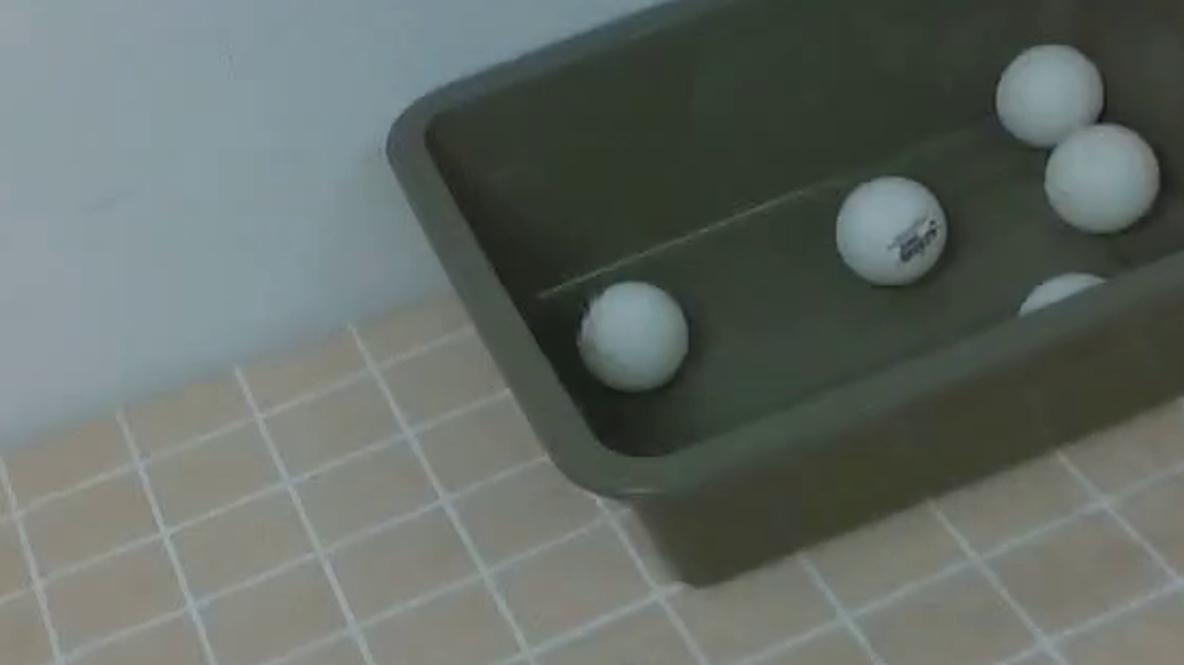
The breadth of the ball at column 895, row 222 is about 3.9 centimetres.
